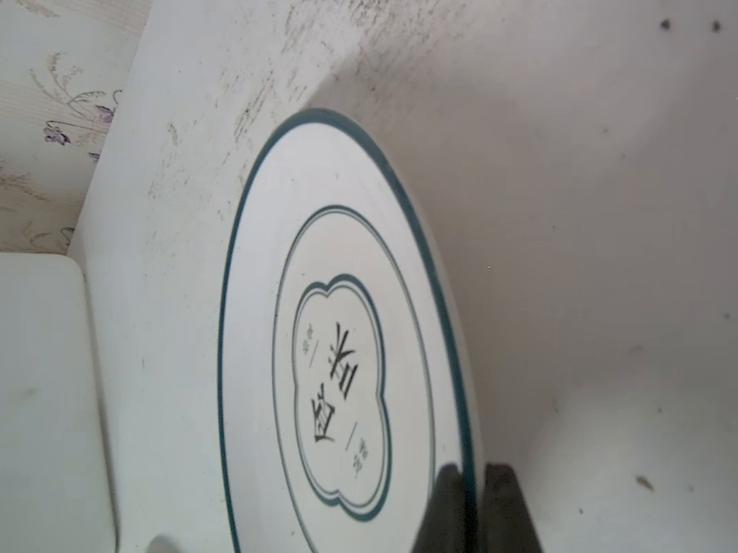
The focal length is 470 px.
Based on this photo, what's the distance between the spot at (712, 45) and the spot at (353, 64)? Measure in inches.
4.9
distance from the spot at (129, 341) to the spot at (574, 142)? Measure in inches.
15.0
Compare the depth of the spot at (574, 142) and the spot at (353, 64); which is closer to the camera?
spot at (574, 142)
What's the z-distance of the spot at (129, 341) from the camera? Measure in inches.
15.9
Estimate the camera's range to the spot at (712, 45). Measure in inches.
3.1
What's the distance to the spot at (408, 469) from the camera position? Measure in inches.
6.0
